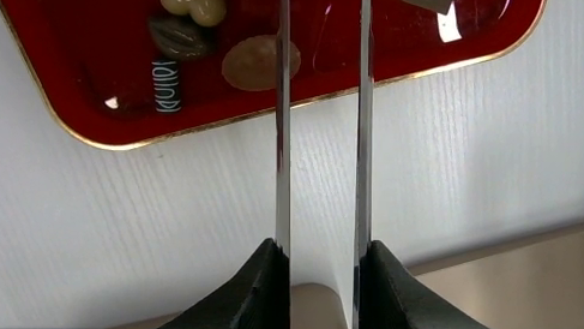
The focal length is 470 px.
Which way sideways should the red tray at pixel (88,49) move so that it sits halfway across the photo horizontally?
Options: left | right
right

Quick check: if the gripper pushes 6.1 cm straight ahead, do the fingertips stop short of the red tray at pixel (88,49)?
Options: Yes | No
Yes

